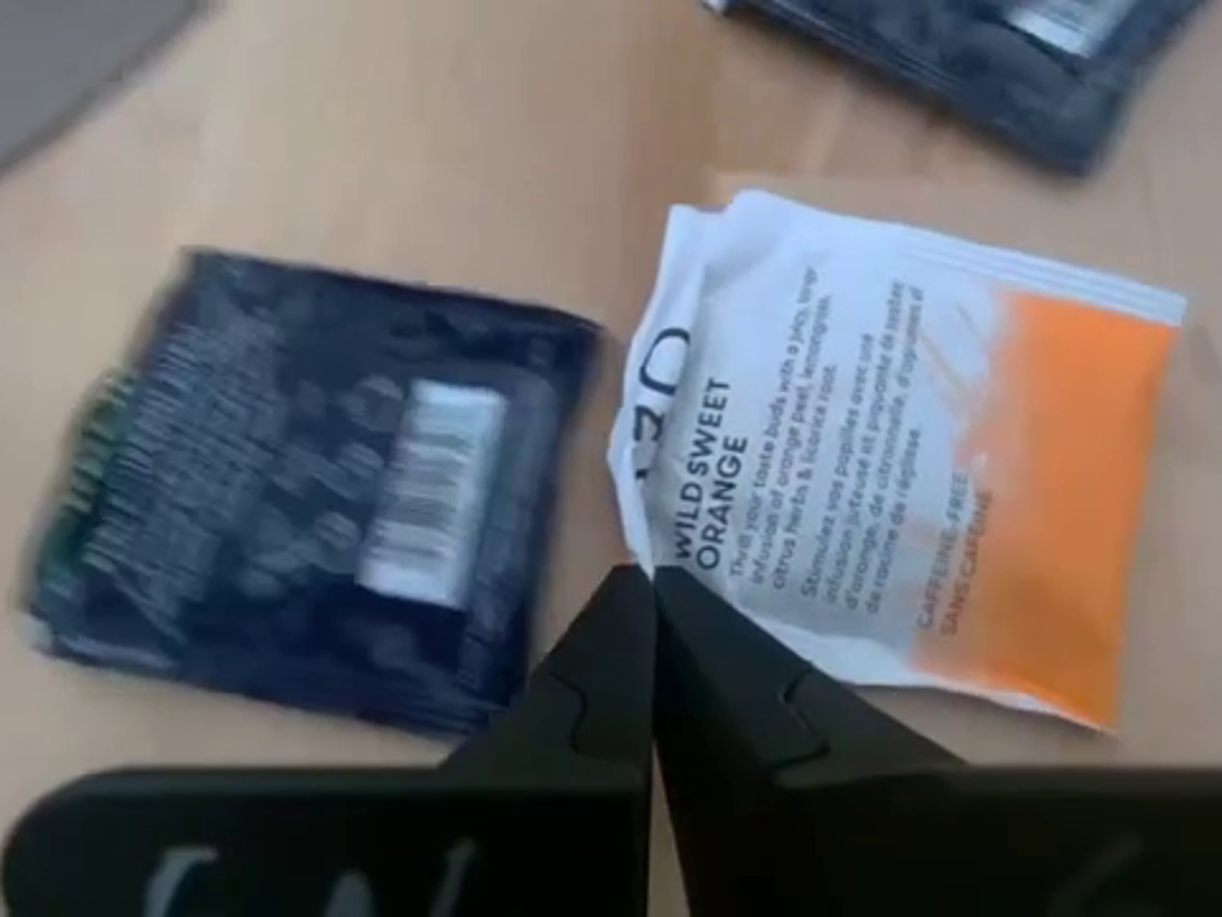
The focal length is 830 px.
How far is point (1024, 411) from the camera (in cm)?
11.2
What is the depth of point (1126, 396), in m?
0.112
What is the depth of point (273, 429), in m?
0.119
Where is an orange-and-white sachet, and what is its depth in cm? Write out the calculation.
Pixel: (905, 485)
Edges: (628, 402), (1138, 501)
Size in pixels = √((1138 − 628)² + (501 − 402)²) = 520 px
Real size ≈ 6.9 cm
Depth = focal length × real size / size in pixels = 830 × 6.9 / 520 = 11.0 cm
